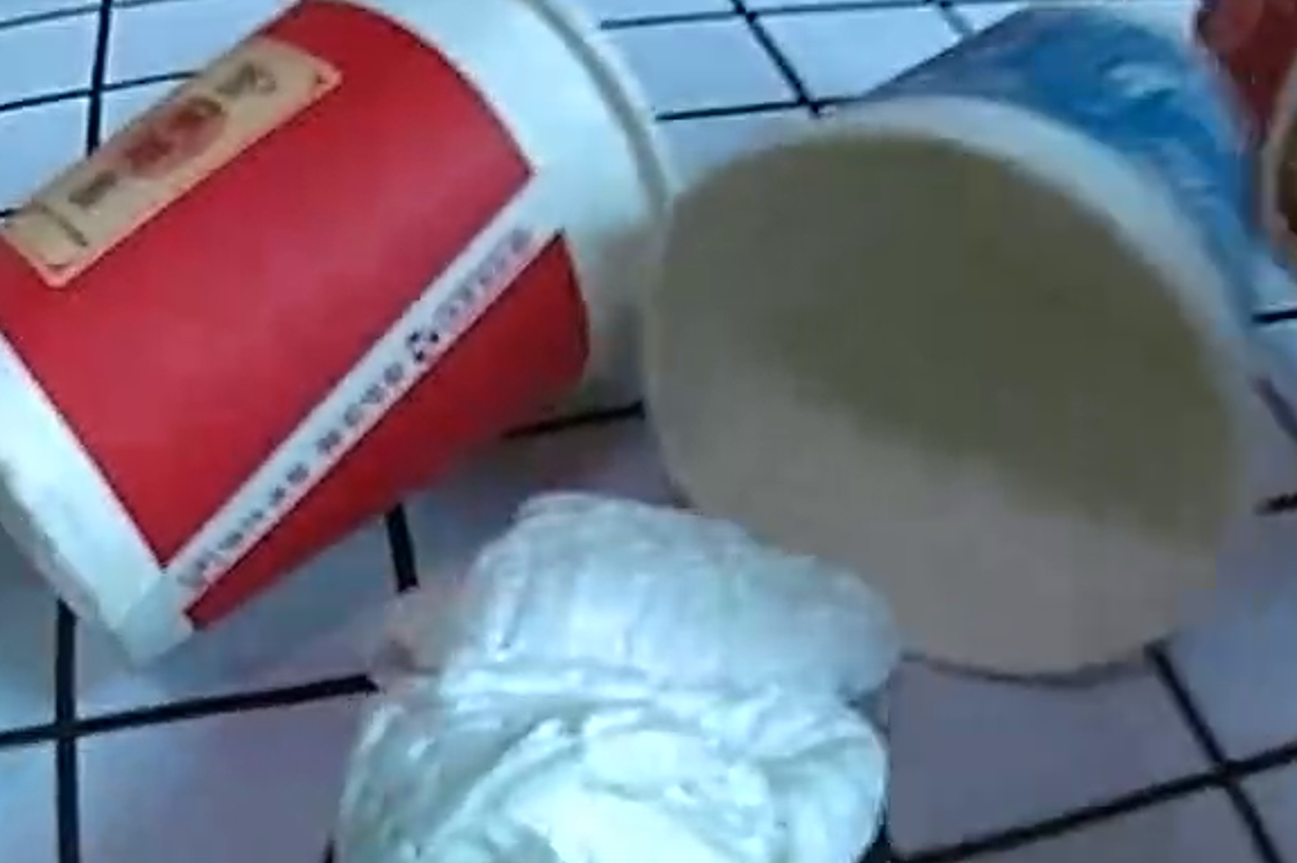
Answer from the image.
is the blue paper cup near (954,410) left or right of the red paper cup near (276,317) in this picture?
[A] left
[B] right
[B] right
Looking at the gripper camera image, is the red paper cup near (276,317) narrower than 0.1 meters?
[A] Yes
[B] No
[A] Yes
